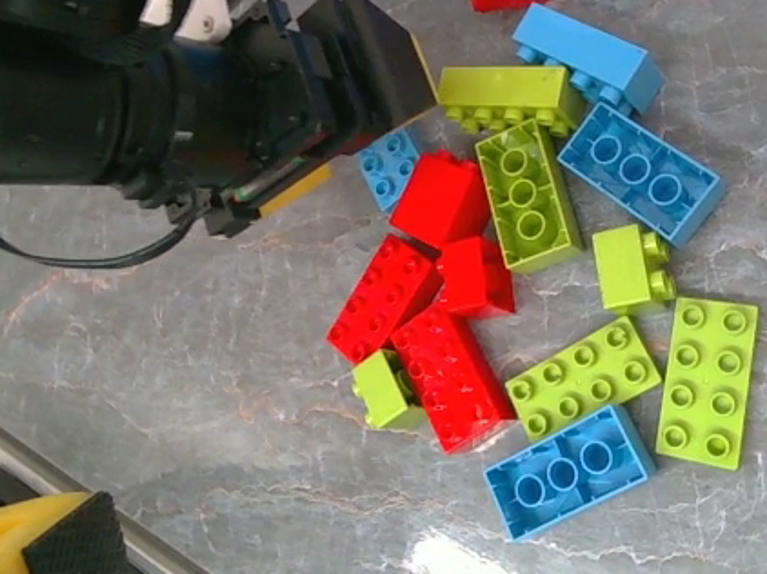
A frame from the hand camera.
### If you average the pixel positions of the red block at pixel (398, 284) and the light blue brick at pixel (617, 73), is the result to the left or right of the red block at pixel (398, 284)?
Right.

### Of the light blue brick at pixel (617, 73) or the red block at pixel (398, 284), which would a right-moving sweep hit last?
The light blue brick.

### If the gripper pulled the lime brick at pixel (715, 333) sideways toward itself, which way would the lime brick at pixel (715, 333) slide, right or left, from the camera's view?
Left.

